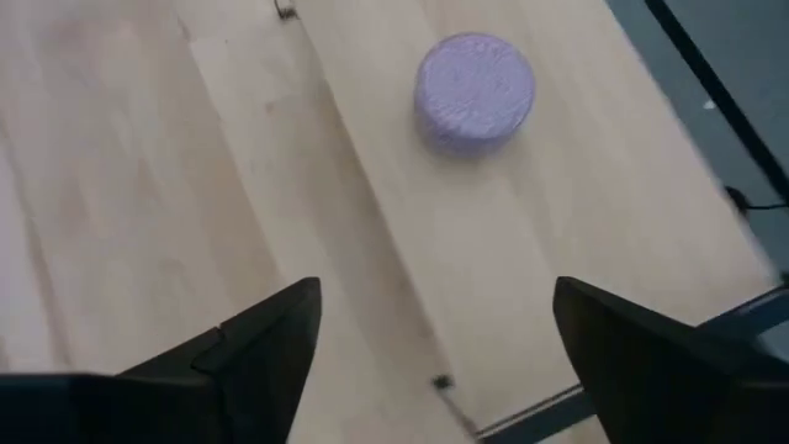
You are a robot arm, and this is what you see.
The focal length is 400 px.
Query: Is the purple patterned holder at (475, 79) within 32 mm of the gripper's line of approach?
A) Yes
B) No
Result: B
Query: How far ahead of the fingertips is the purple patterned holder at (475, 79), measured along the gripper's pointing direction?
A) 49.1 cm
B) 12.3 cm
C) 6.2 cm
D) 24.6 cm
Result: B
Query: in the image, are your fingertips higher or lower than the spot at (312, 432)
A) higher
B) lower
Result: A
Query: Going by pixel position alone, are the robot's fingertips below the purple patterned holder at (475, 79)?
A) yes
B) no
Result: A
